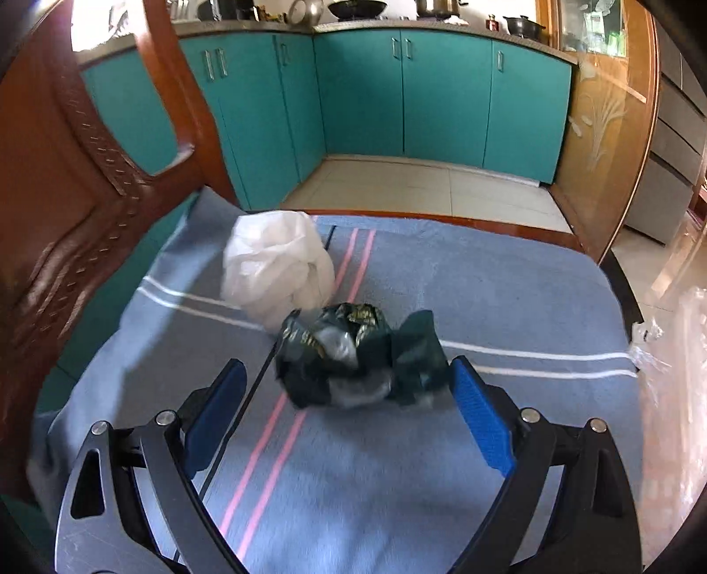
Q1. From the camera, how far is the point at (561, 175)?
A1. The depth is 0.989 meters.

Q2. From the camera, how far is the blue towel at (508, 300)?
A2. The depth is 0.160 meters.

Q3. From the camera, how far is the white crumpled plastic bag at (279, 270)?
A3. The depth is 0.136 meters.

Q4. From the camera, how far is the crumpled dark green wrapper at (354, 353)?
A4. The depth is 0.110 meters.

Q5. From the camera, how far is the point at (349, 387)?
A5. The depth is 0.111 meters.

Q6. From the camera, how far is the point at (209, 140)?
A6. The depth is 0.224 meters.

